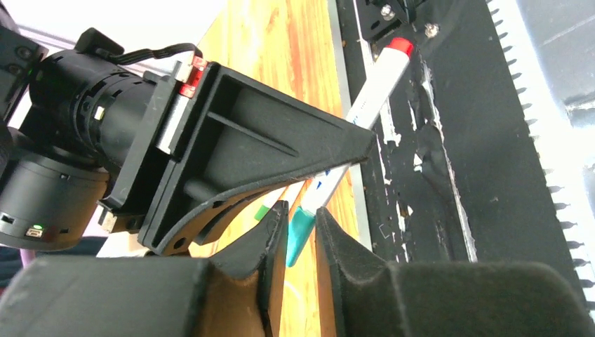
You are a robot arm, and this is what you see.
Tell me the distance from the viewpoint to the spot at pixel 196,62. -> 144mm
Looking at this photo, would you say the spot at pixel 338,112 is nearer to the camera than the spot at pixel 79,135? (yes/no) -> no
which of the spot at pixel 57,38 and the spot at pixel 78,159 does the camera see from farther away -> the spot at pixel 57,38
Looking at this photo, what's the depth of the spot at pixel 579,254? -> 164mm
